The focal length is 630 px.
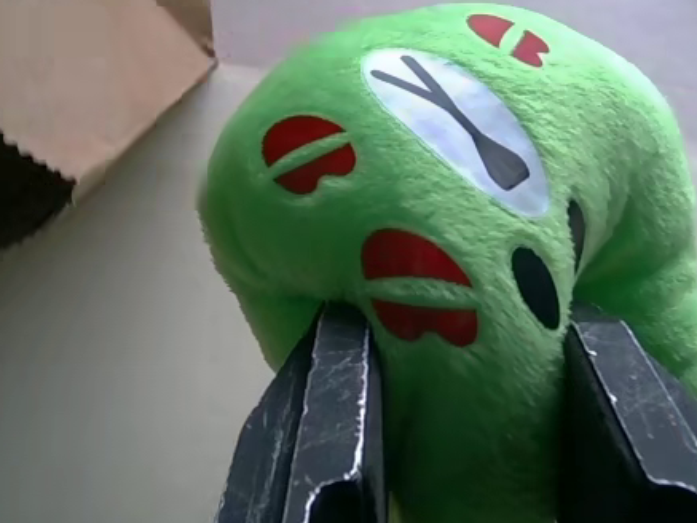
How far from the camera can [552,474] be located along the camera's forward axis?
7.3cm

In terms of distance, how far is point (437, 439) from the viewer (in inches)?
2.87

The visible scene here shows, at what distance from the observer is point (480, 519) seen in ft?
0.249

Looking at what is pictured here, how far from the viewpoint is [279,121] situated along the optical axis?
82 mm

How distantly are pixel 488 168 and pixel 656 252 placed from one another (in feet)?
0.112

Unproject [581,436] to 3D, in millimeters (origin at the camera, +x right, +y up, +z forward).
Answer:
(25, -19, 66)

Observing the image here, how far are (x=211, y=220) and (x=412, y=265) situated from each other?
0.118ft

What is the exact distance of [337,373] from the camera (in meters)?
0.067

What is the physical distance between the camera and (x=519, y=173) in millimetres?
73

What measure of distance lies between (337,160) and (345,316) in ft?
0.062

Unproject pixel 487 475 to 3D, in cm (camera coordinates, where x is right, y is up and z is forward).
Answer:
(1.6, -2.5, 7.3)

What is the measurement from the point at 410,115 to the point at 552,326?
0.031 meters

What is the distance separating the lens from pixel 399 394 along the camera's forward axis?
7.4 centimetres

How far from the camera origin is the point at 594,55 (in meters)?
0.089

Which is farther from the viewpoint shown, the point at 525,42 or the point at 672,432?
the point at 525,42

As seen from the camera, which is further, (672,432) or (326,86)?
(326,86)

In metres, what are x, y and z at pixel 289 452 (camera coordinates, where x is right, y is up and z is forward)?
(-0.006, -0.018, 0.062)

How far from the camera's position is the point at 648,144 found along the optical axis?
8.5 cm
